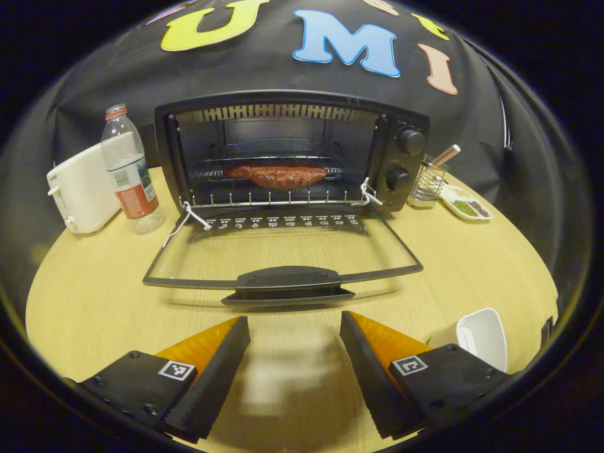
### What is the depth value of the red label @ (127, 170) (centimetres)?
It's 19.3 cm away.

### What is the depth value of the point at (292, 370) (centimetres)?
It's 13.0 cm away.

### What is the depth value of the point at (372, 301) (centimetres)?
It's 19.5 cm away.

### What is the depth value of the point at (153, 102) (centimetres)?
It's 34.9 cm away.

### What is the depth value of the point at (430, 155) (centimetres)?
It's 59.6 cm away.

### What is the depth value of the point at (342, 199) (centimetres)?
It's 28.9 cm away.

### Out of the point at (436, 226) and the point at (271, 202), which one is the farther away?
The point at (436, 226), it's more distant.

